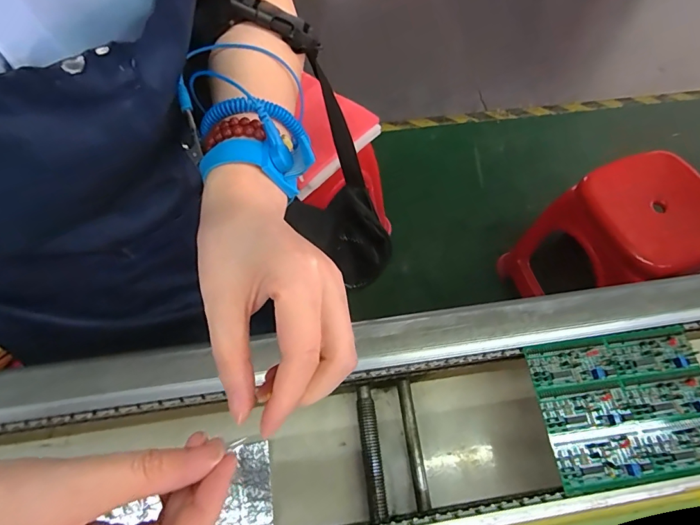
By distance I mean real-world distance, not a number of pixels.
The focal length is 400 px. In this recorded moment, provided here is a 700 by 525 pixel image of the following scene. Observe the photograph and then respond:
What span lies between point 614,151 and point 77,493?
1750mm

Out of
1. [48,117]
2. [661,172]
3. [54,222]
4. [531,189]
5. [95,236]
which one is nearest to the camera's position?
[48,117]

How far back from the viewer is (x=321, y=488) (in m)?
0.43

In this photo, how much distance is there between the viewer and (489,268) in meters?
1.31

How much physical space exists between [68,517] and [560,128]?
1797 millimetres

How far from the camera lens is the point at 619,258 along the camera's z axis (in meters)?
0.75

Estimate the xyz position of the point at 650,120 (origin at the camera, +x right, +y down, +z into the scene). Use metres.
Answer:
(1.260, -0.592, 1.563)

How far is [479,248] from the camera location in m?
1.33

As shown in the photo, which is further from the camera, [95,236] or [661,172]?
[661,172]

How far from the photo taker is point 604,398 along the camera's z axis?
13.80 inches

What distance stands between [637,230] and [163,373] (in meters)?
0.83

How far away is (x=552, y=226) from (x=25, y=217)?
98.3 cm

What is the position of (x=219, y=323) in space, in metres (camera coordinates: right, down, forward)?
(-0.060, 0.028, 0.197)

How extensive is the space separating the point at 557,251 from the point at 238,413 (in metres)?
1.04

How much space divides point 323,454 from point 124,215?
1.016 feet

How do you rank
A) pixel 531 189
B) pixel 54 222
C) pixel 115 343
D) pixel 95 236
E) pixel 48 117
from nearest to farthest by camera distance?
pixel 48 117, pixel 54 222, pixel 95 236, pixel 115 343, pixel 531 189

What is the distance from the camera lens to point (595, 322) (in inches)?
14.72

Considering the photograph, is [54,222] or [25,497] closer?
[25,497]

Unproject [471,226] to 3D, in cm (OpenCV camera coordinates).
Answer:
(42.3, -12.3, 135.1)

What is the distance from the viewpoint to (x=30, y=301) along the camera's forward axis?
15.68 inches

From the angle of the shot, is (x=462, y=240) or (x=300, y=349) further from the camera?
(x=462, y=240)

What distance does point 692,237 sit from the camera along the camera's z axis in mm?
730

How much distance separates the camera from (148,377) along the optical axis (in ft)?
1.27
